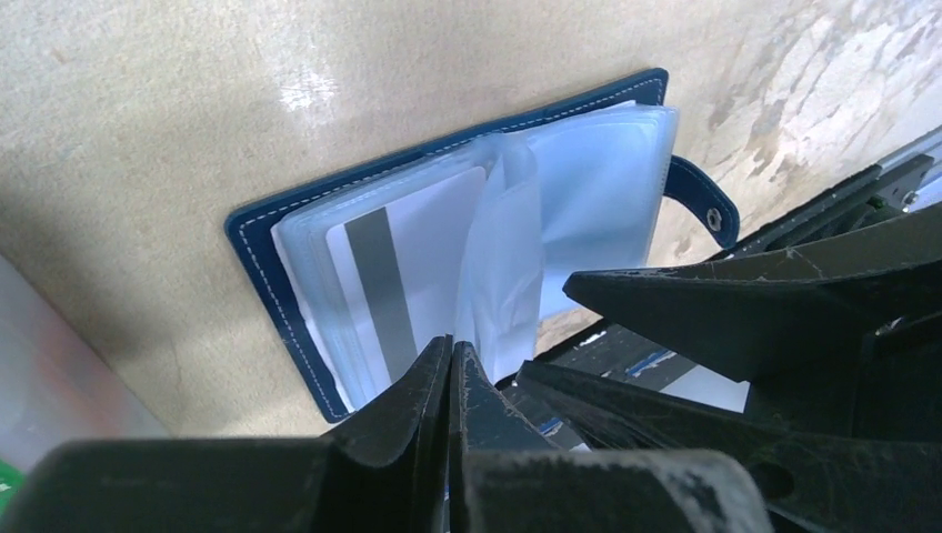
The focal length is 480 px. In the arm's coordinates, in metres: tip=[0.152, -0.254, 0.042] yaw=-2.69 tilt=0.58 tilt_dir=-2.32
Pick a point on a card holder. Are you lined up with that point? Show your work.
Card holder: at (691, 189)
Spot straight below the gripper: (417, 303)
Gap right in the picture ≈ 0.121 m
Gap up in the picture ≈ 0.018 m
Picture right, in the arm's axes = (cos(yaw), sin(yaw)) = (cos(-2.69), sin(-2.69)) = (-0.900, -0.436)
Picture up, in the arm's axes = (-sin(yaw), cos(yaw)) = (0.436, -0.900)
Move = gap right × picture right + gap up × picture up = 0.121 × (-0.900, -0.436) + 0.018 × (0.436, -0.900) = (-0.101, -0.069) m
New position = tip + move = (0.152, -0.254) + (-0.101, -0.069) = (0.051, -0.323) m
Length of the move = √((-0.101)² + (-0.069)²) = 0.122 m
Lined up (within 0.02 m)? 0.122 ≥ 0.02, so no
